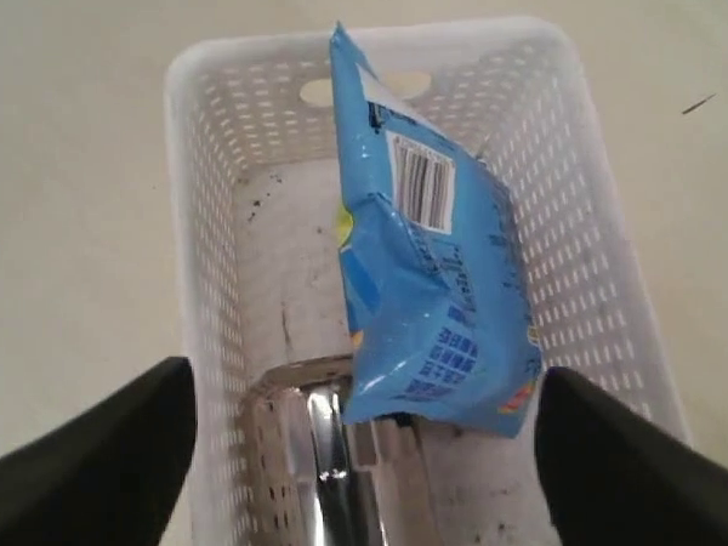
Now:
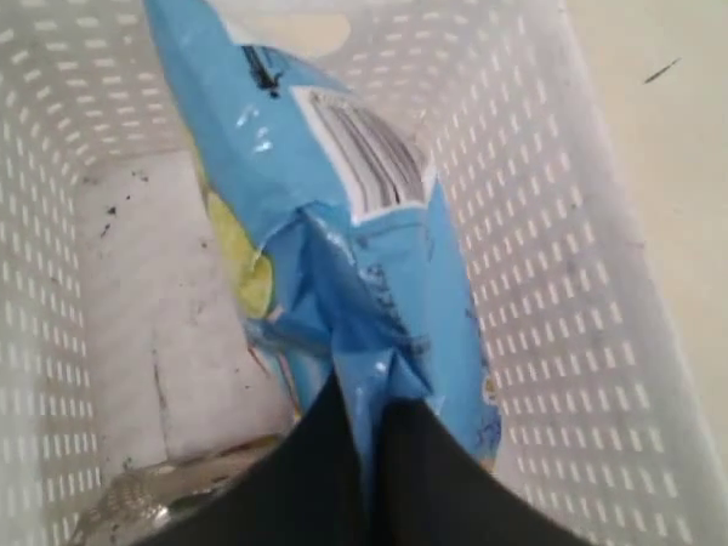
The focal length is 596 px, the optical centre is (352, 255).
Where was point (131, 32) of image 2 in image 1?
[285, 86]
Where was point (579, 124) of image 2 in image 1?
[591, 155]
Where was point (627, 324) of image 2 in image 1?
[620, 297]
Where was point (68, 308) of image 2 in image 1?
[230, 268]
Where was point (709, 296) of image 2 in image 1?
[727, 293]
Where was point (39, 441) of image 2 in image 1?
[221, 347]
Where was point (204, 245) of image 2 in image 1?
[319, 231]
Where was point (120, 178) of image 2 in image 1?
[263, 180]
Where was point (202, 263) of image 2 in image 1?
[317, 244]
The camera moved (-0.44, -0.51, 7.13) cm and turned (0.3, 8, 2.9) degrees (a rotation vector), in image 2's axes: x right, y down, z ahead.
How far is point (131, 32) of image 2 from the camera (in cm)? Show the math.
In image 1: (285, 86)
Lens distortion: small
Without the rotation = (285, 86) rotated by (-0.3, -8, -2.9) degrees = (190, 91)
Disparity in x = 190 − 131 = 59 px
Pixels from centre = 190 − 352 = -162 px
Depth = (focal length × move right − pixels from centre × move ahead) ÷ disparity = (596 × (-0.44) − (-162) × 7.13) ÷ 59 = (-262.24 − (-1155.06)) ÷ 59 = 892.82 ÷ 59 = 15.1 cm
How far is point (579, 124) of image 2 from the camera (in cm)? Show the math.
In image 1: (591, 155)
Lens distortion: small
Without the rotation = (591, 155) rotated by (-0.3, -8, -2.9) degrees = (494, 153)
Disparity in x = 494 − 579 = -85 px
Pixels from centre = 494 − 352 = 142 px
Depth = (focal length × move right − pixels from centre × move ahead) ÷ disparity = (596 × (-0.44) − 142 × 7.13) ÷ (-85) = (-262.24 − 1012.46) ÷ (-85) = -1274.7 ÷ (-85) = 15.0 cm
